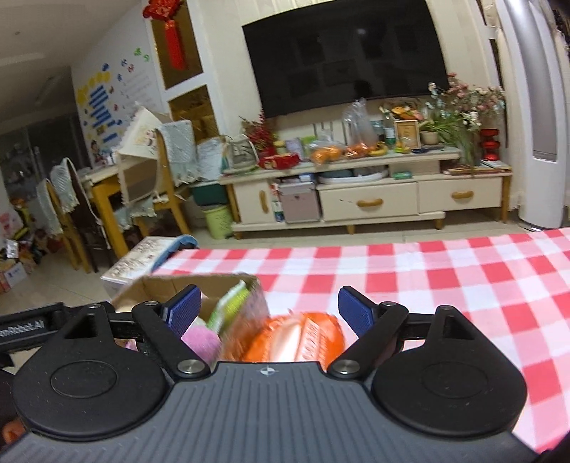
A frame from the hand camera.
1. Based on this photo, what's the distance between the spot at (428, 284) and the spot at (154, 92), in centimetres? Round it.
220 centimetres
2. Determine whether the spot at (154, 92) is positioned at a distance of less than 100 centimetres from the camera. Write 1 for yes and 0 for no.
0
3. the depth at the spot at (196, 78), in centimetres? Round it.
162 centimetres
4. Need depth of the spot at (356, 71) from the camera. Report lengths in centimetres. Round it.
123 centimetres
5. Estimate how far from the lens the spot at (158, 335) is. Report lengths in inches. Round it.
3 inches
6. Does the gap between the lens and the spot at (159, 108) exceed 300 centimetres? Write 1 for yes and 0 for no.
0
